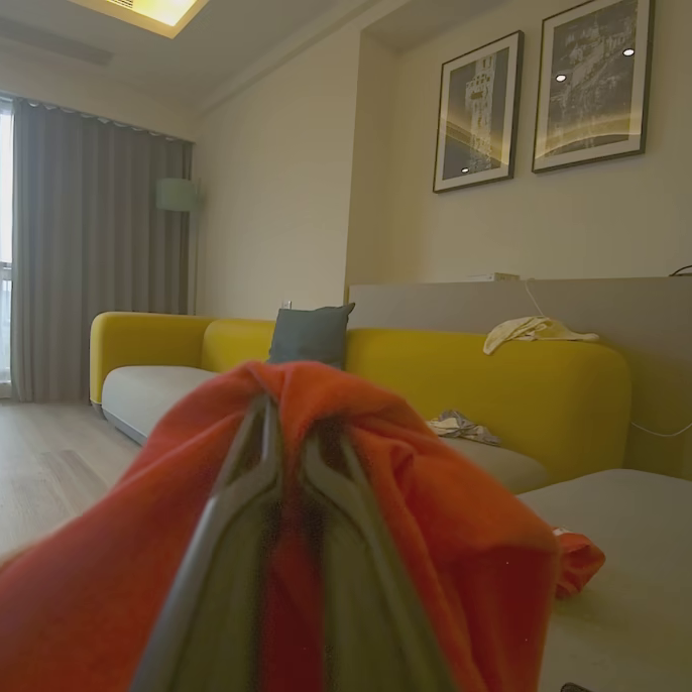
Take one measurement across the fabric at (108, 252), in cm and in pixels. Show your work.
Real size ≈ 118.7 cm
Opposite edges: (14, 251), (188, 254)
Size in pixels = sqrt((188 - 14)^2 + (254 - 251)^2) = 174 px
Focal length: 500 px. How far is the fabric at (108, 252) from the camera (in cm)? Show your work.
Depth = focal length * real size / size in pixels = 500 * 118.7 / 174 = 341.1 cm
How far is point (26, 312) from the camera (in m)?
3.26
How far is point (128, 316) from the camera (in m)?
2.87
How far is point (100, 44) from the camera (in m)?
2.95
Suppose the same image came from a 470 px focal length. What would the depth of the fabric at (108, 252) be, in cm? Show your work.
Depth = focal length * real size / size in pixels = 470 * 118.7 / 174 = 320.6 cm
